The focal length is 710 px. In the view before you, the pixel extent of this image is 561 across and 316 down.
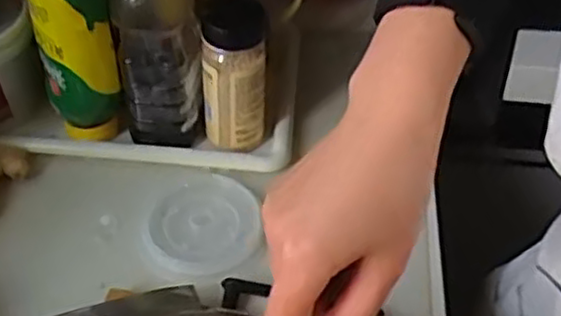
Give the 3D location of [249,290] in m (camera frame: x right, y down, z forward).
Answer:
(-0.027, 0.107, 0.587)

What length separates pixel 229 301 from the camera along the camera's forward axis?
1.915 ft

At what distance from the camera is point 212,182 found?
658 mm

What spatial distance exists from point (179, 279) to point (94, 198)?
0.410 ft

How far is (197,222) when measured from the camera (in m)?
0.633

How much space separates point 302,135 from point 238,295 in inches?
7.71

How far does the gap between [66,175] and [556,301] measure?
1.421 feet

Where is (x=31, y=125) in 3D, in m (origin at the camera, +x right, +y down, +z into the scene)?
(-0.255, -0.033, 0.704)

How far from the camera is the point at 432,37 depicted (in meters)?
0.349

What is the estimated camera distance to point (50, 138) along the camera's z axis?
68.7 centimetres

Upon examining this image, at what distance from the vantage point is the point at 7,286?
588mm

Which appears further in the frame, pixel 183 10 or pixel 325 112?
pixel 325 112

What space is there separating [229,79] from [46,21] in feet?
0.544

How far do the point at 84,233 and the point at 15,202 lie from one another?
0.085 meters

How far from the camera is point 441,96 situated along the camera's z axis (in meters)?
0.346

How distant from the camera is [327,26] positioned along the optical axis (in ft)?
2.782

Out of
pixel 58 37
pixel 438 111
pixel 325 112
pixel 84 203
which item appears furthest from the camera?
pixel 325 112

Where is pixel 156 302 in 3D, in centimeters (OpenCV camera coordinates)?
(-9.9, 11.4, 56.3)

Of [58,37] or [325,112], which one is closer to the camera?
[58,37]

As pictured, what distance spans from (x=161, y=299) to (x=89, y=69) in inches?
8.10

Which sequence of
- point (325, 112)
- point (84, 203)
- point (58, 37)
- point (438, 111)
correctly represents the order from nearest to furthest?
1. point (438, 111)
2. point (58, 37)
3. point (84, 203)
4. point (325, 112)

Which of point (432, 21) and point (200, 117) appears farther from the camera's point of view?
point (200, 117)

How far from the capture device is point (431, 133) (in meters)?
0.344
